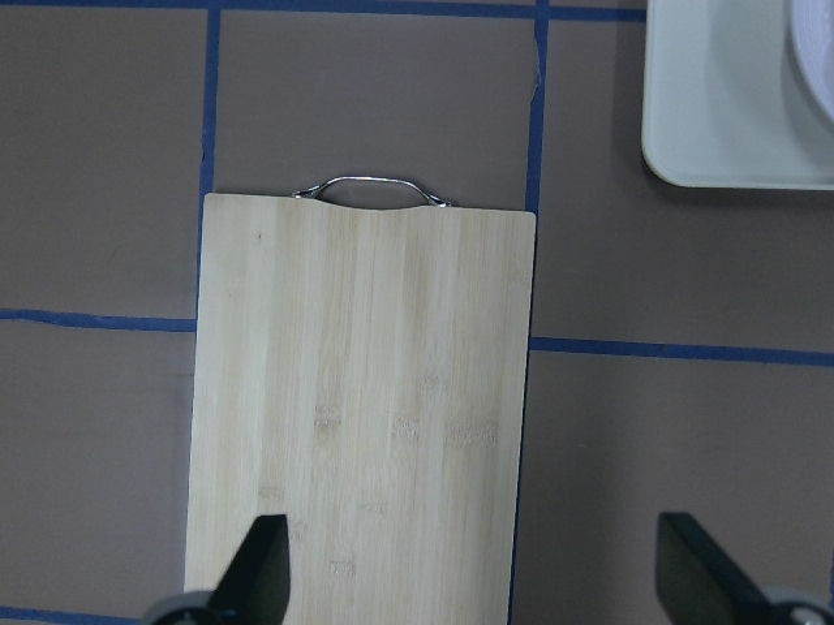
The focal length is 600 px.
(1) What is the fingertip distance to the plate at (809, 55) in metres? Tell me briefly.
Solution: 0.444 meters.
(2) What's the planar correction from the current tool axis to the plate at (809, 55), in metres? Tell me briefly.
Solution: Shift 0.260 meters right and 0.210 meters up.
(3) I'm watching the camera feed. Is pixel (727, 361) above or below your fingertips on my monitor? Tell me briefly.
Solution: Pixel (727, 361) appears above the fingertips in the 2D image.
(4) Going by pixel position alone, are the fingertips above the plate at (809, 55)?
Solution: No.
